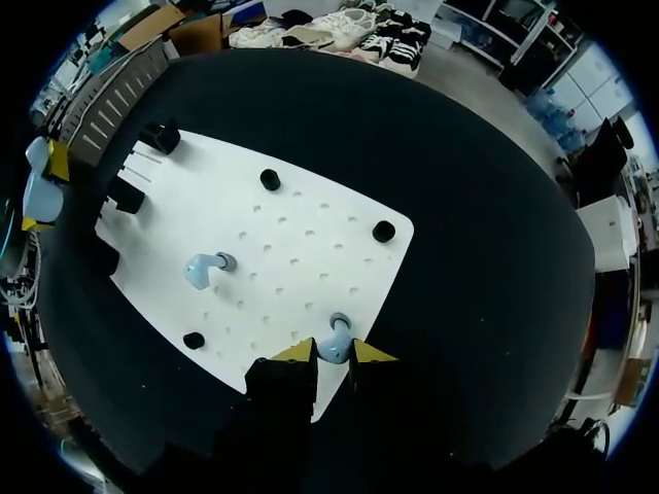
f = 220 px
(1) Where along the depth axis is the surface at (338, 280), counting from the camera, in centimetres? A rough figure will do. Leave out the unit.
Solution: 13
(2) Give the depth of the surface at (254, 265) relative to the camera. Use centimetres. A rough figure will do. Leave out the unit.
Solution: 13
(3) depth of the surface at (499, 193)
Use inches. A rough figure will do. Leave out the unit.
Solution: 6
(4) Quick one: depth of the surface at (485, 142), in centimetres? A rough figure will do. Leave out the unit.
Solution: 16
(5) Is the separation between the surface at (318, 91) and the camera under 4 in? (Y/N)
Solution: N
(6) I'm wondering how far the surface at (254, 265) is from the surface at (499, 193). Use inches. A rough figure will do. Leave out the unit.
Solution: 9
